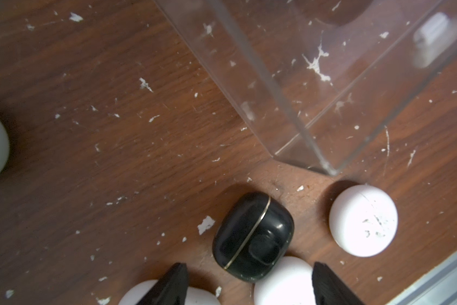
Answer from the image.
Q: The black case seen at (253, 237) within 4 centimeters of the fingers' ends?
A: Yep.
